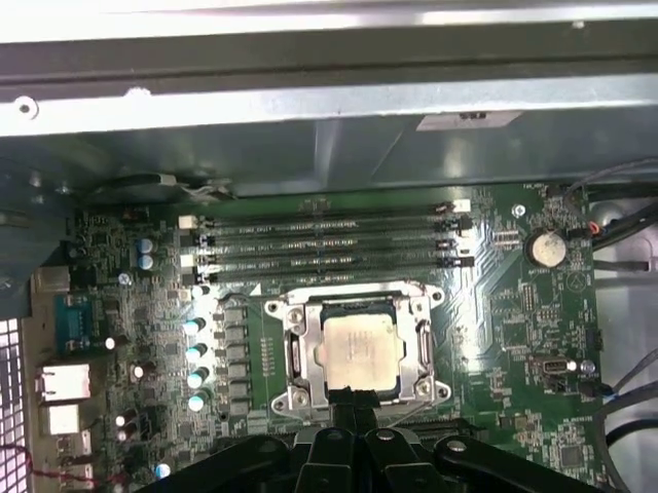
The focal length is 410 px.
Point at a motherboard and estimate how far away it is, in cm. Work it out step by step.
Pixel: (216, 317)
Opposite edges: (57, 345), (599, 333)
Span in the image = √((599 − 57)² + (345 − 333)²) = 542 px
True span ≈ 30.7 cm
Depth = focal length × true span / span in the image = 410 × 30.7 / 542 = 23.2 cm
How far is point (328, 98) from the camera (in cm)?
8.6
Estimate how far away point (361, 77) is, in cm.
8.7
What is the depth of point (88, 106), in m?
0.084
